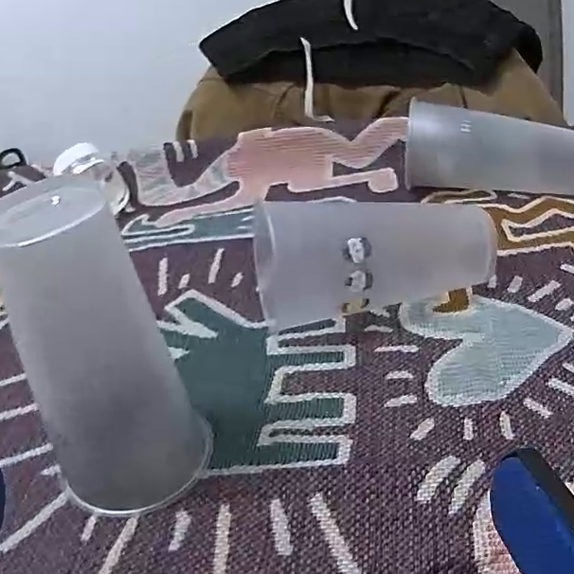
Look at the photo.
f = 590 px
Question: To get the patterned cloth at x=425, y=517 more centred, should the arm rotate the camera a bit right?
Answer: yes

Question: To move the frosted plastic cup off the picture by the shortest route, should it be slid left or right?
Answer: left

